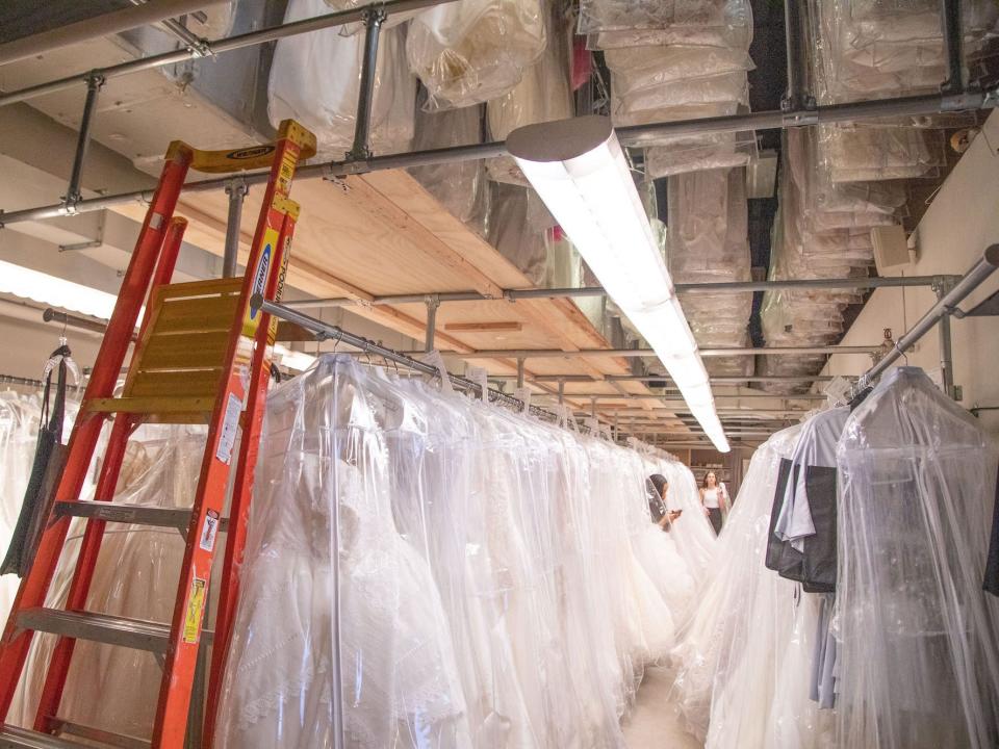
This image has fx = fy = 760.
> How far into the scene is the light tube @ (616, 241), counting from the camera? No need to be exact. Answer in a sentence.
In camera coordinates, the light tube @ (616, 241) has a depth of 96 in.
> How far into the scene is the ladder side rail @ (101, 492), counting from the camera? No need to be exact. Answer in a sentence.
In camera coordinates, the ladder side rail @ (101, 492) has a depth of 88 in.
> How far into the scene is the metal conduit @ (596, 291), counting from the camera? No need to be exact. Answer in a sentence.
In camera coordinates, the metal conduit @ (596, 291) has a depth of 139 in.
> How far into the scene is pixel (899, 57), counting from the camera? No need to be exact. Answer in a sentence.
In camera coordinates, pixel (899, 57) has a depth of 98 in.
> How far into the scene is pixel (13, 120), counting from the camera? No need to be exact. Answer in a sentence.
In camera coordinates, pixel (13, 120) has a depth of 116 in.
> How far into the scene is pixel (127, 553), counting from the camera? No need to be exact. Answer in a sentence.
In camera coordinates, pixel (127, 553) has a depth of 94 in.
